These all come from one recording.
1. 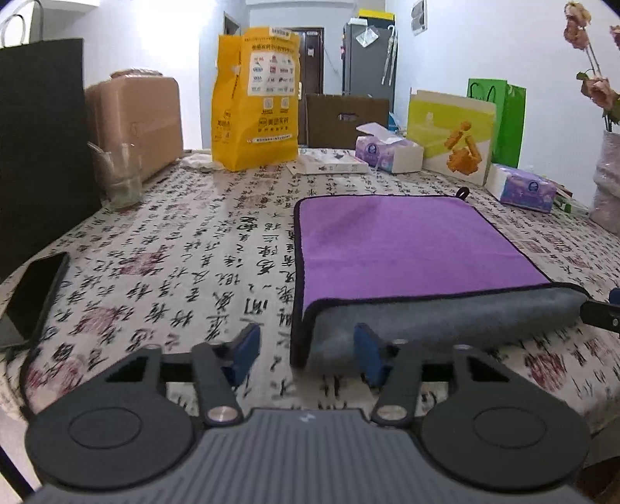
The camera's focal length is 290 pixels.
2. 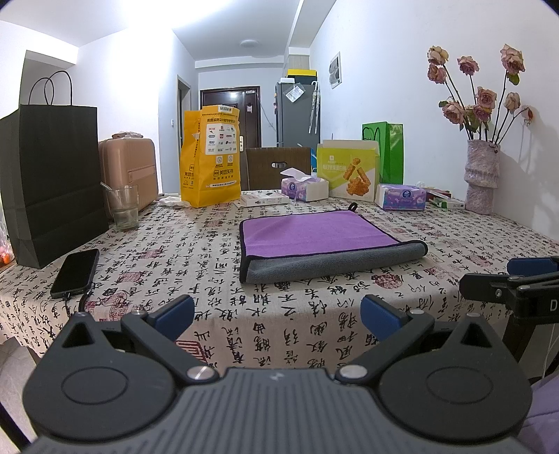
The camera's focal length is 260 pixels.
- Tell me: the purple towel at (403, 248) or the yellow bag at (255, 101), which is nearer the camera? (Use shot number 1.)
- The purple towel
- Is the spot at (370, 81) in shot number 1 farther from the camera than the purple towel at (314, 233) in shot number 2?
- Yes
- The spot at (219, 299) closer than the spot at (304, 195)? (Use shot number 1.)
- Yes
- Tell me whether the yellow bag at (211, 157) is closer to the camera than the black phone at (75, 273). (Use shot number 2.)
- No
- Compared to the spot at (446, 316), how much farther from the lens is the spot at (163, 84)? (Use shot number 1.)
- 33.9cm
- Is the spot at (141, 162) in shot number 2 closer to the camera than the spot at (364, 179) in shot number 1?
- No
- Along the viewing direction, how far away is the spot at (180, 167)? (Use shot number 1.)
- 63.0cm
